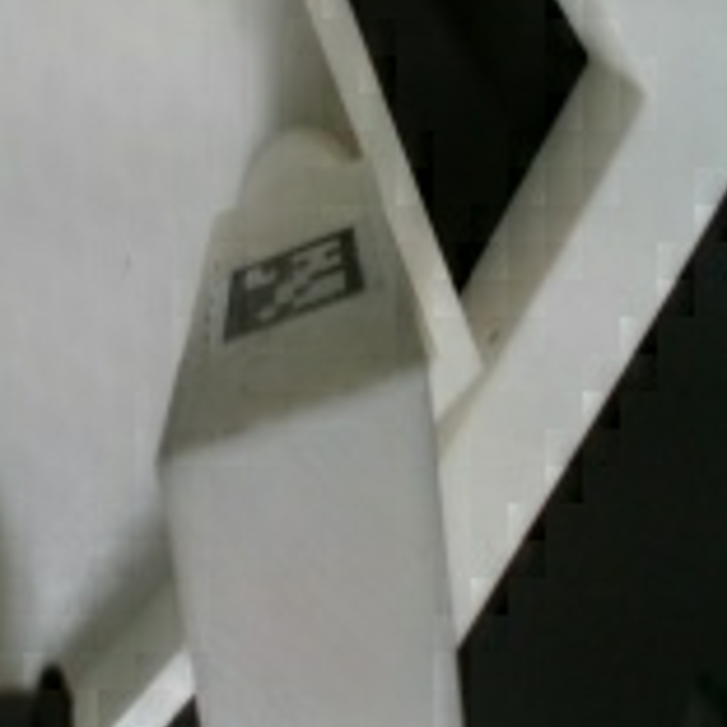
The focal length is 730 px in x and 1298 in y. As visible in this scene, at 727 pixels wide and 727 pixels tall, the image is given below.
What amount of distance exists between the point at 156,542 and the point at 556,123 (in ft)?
0.35

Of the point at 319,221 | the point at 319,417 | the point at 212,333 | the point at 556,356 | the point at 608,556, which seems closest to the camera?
the point at 319,417

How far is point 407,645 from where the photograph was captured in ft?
0.26

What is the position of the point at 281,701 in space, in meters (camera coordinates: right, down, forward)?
(-0.009, 0.020, 0.079)

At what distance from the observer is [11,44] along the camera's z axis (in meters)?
0.15

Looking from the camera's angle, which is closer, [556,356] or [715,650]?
[556,356]

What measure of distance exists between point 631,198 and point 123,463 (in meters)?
0.12

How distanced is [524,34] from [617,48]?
0.03 meters

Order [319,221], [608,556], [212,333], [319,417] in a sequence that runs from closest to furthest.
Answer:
[319,417]
[212,333]
[319,221]
[608,556]

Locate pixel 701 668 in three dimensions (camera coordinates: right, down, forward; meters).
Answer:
(0.089, 0.045, 0.201)

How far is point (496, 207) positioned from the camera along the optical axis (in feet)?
0.55

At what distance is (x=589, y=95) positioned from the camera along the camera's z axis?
15.7 cm

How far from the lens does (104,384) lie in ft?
0.55

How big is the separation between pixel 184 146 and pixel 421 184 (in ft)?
0.17

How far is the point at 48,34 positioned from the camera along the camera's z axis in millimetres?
151

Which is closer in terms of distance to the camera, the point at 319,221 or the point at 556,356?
the point at 319,221

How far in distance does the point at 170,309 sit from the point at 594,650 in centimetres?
11.9

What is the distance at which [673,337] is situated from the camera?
180 mm

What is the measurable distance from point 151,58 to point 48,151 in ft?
0.08

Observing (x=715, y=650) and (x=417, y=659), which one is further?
(x=715, y=650)

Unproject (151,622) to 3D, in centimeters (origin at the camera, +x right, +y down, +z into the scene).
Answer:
(-5.1, 3.5, 17.6)

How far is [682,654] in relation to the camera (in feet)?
0.65

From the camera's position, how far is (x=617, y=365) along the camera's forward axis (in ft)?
0.49
